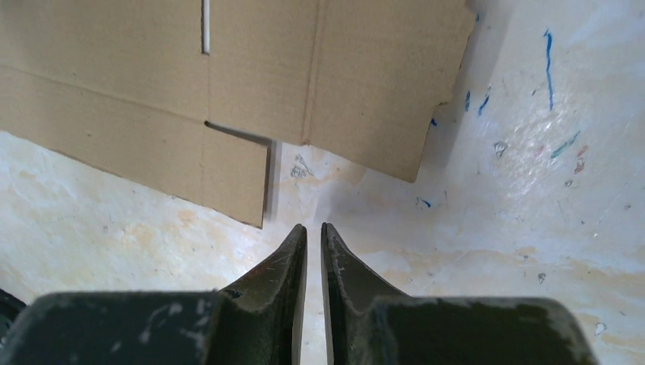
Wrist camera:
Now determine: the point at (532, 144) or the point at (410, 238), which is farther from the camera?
The point at (410, 238).

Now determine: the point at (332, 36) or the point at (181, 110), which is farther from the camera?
The point at (181, 110).

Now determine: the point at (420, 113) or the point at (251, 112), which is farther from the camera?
The point at (251, 112).

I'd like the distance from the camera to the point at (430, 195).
13.6 cm.

